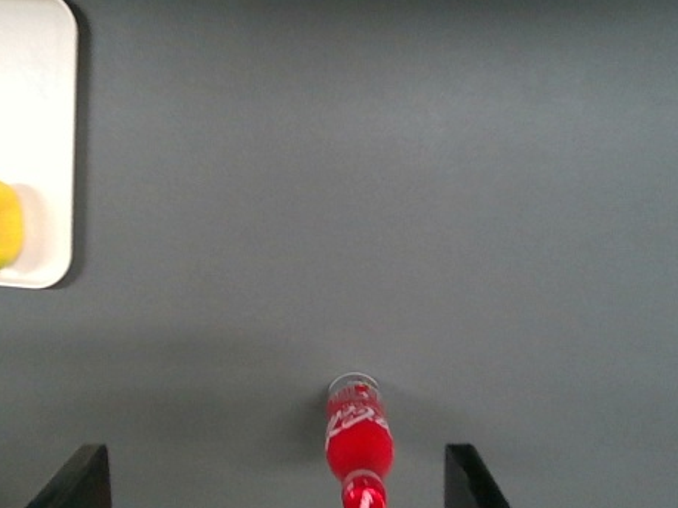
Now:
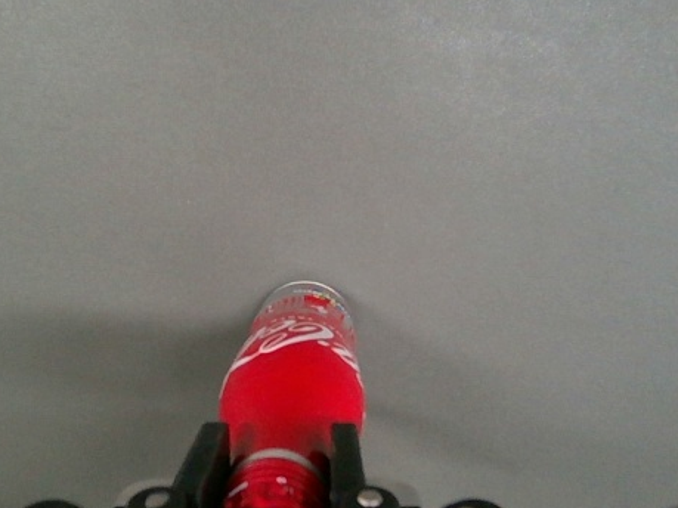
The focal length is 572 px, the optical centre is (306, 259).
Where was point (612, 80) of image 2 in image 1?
[495, 256]
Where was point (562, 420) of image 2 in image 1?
[492, 448]
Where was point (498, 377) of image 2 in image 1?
[452, 428]
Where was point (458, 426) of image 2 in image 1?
[433, 458]
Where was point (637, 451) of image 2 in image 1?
[538, 461]
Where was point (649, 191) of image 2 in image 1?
[524, 314]
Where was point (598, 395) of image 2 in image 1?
[512, 432]
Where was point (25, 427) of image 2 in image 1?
[179, 487]
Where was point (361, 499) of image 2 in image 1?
on the gripper
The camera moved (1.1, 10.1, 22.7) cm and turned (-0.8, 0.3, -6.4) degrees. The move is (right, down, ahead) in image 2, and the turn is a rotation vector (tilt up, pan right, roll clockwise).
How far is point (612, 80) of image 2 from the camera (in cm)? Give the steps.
Match in image 1: (495, 256)
Lens distortion: small
Corrected for the turn = (495, 256) rotated by (0.8, -0.3, 6.4) degrees = (491, 269)
Shift in y = 269 − 80 = 189 px
Pixels from centre = 269 − 259 = 10 px
Depth = (focal length × move down − pixels from centre × move ahead) / shift = (572 × 10.1 − 10 × 22.7) / 189 = (5777.2 − 227) / 189 = 5550.2 / 189 = 29.4 cm
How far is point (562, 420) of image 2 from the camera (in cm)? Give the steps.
Match in image 1: (492, 448)
Lens distortion: small
Corrected for the turn = (492, 448) rotated by (0.8, -0.3, 6.4) degrees = (466, 458)
Shift in x = 466 − 562 = -96 px
Pixels from centre = 466 − 306 = 160 px
Depth = (focal length × move right − pixels from centre × move ahead) / shift = (572 × 1.1 − 160 × 22.7) / (-96) = (629.2 − 3632) / (-96) = -3002.8 / (-96) = 31.3 cm
